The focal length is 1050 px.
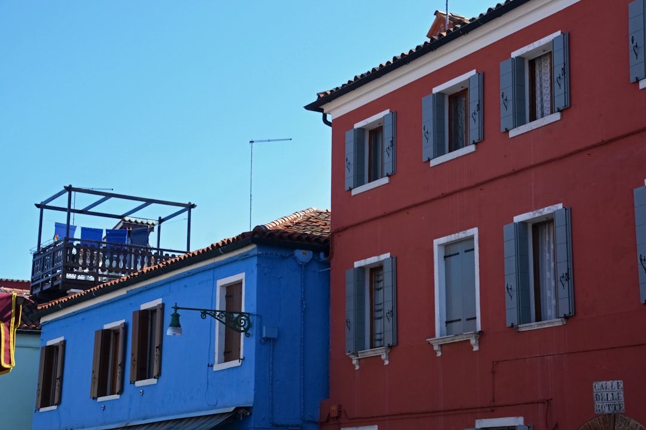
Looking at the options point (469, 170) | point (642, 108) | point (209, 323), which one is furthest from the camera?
point (209, 323)

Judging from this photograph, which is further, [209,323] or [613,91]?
[209,323]

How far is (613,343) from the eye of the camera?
13117 millimetres

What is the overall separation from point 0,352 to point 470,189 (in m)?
7.57

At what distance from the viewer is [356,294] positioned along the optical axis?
1778 cm

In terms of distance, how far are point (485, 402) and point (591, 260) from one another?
272cm

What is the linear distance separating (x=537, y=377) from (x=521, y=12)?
17.3 ft

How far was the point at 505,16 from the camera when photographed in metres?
15.6

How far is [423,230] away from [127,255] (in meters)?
12.4

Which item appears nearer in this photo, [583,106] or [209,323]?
[583,106]

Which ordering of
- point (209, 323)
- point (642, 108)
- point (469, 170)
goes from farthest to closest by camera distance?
point (209, 323), point (469, 170), point (642, 108)

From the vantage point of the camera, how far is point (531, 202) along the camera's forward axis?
14.7 meters

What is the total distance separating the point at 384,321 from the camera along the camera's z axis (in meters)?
17.1

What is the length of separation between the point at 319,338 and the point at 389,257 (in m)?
2.30

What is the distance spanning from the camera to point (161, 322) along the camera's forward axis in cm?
2091

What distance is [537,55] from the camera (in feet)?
50.2

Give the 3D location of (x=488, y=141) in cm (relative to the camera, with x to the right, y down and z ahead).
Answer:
(248, -110, 1566)

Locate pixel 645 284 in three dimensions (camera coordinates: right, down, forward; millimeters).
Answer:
(3927, 850, 12773)

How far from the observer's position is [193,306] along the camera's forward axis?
20.0 m

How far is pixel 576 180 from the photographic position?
14.1 m

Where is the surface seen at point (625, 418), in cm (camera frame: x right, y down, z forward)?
(370, 249, 1280)

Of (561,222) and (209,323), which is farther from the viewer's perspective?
(209,323)

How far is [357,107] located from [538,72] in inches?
171
